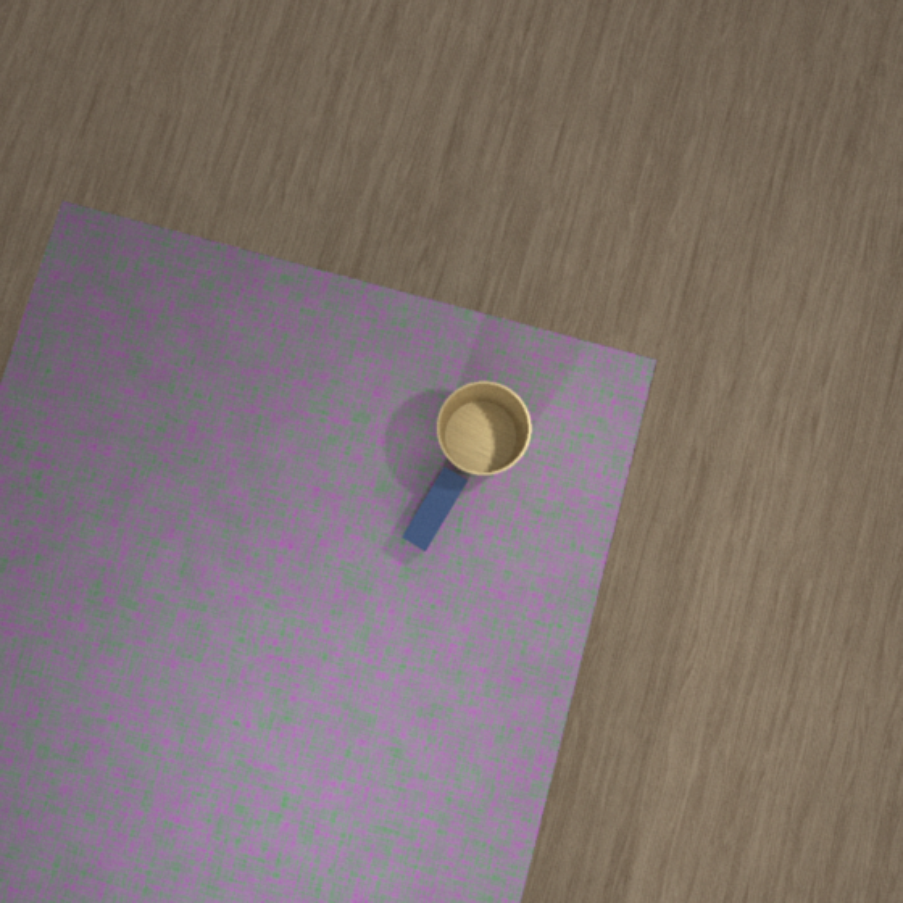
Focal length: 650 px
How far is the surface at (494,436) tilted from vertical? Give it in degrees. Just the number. 90
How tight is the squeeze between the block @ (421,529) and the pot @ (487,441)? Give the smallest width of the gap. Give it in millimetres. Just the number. 11
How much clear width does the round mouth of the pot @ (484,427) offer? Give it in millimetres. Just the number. 148
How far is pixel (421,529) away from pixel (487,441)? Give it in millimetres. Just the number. 208
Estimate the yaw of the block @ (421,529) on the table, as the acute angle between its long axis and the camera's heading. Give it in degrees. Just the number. 32
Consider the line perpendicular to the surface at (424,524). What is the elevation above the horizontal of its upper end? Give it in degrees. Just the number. 90
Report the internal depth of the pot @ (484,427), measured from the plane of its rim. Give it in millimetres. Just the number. 132
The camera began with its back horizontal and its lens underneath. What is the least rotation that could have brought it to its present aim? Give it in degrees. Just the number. 5
